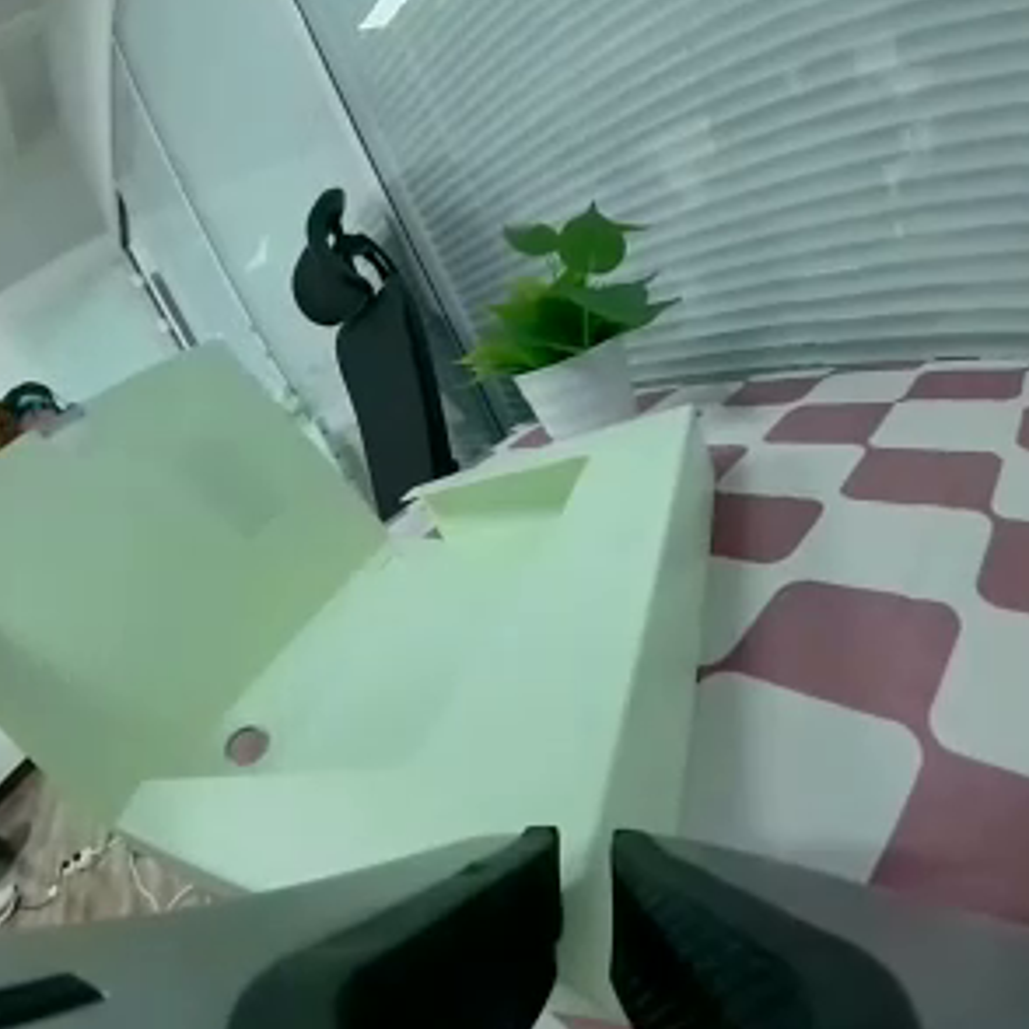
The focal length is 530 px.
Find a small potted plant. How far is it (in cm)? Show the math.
Pixel: (554, 330)
Edges: (536, 414), (605, 219)
Size in pixels = √((605 − 536)² + (414 − 219)²) = 207 px
Physical size ≈ 17.5 cm
Depth = focal length × physical size / size in pixels = 530 × 17.5 / 207 = 44.8 cm
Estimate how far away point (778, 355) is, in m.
0.510
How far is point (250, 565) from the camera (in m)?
0.353
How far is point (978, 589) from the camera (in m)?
0.192
